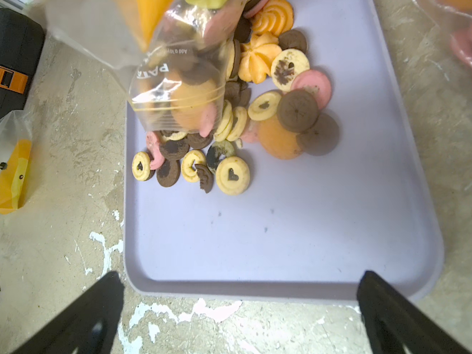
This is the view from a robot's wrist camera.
### Does the TCP fall short of the tray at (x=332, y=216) after 200 mm along its heading? Answer yes or no.
No

### The tray left of the gripper? Answer yes or no.
No

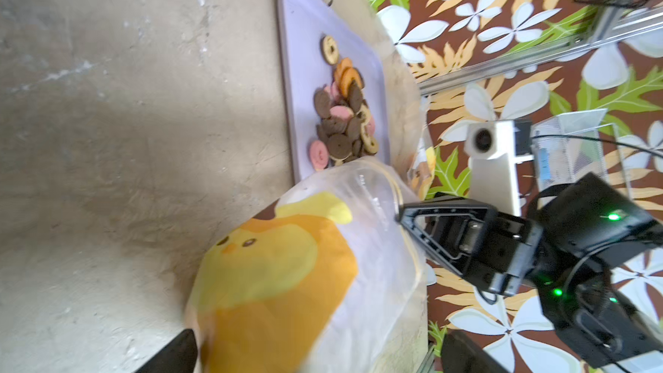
### Does the TCP fall short of the smooth lilac tray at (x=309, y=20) after 100 mm along its heading? Answer yes or no.
Yes

### The smooth lilac tray left of the gripper? Answer yes or no.
Yes

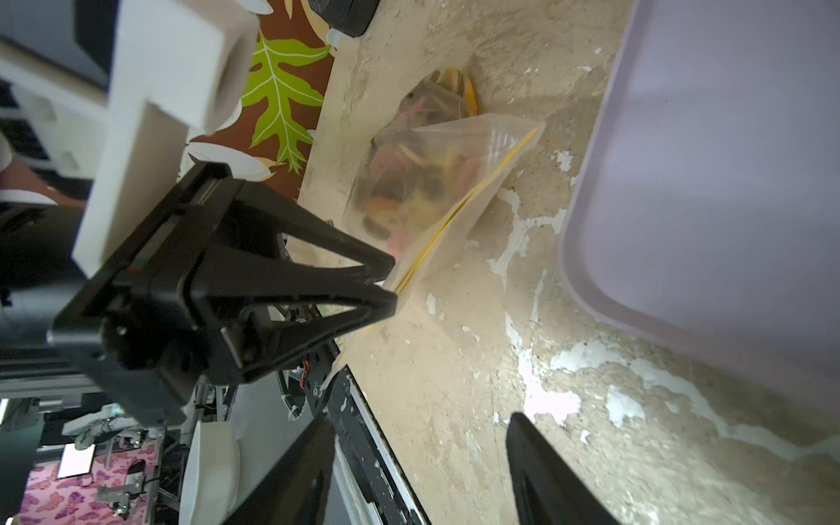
### Does the TCP fall short of the lilac tray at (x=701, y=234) after 25 mm along its heading? Answer yes or no.
Yes

### The lilac tray left of the gripper? Answer yes or no.
No

